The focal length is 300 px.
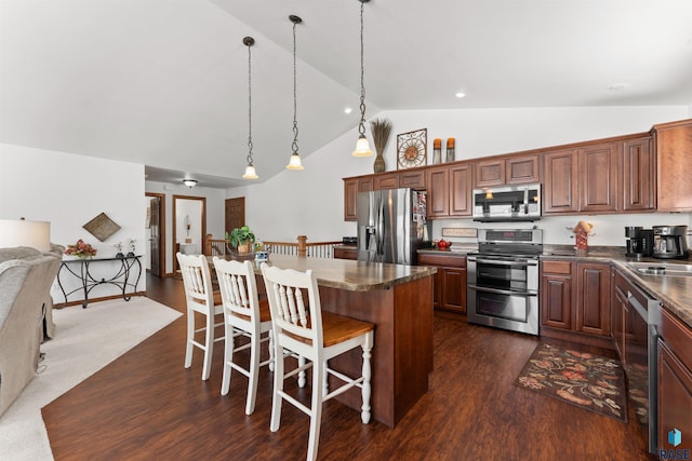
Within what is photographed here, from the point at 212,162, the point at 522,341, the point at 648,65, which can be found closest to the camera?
the point at 648,65

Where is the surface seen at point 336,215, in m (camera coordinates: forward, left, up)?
(6.30, 0.19, 0.32)

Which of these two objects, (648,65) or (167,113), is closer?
(648,65)

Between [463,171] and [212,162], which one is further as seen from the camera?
[212,162]

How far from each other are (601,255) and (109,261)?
23.5 ft

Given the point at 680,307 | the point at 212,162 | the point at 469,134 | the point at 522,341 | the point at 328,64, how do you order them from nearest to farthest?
the point at 680,307
the point at 522,341
the point at 328,64
the point at 469,134
the point at 212,162

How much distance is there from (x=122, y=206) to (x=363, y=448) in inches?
225

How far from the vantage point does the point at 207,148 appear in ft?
18.0

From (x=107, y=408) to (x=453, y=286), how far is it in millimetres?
3659

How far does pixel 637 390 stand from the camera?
1.80 metres

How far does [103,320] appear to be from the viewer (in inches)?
160

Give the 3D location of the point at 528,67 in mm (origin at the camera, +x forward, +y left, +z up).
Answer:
(2908, -1762, 1579)

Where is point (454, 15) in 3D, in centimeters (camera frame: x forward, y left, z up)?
(233, -84, 167)

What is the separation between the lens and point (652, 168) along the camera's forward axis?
9.93 ft

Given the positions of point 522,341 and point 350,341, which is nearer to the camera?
point 350,341

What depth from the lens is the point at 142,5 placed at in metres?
2.85

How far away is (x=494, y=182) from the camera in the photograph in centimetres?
405

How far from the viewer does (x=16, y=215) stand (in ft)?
14.2

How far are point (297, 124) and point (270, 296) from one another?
14.3ft

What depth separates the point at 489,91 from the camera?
12.1 feet

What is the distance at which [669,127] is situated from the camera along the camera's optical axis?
9.20 feet

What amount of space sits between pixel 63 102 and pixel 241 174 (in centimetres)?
330

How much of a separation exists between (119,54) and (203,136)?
6.12 feet
